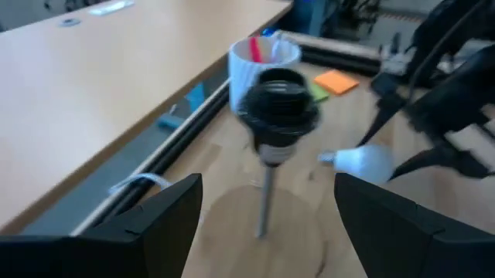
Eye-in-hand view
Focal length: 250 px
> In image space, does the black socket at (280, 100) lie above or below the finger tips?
Above
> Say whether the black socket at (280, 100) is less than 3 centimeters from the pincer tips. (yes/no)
No
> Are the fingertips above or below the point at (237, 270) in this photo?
Above
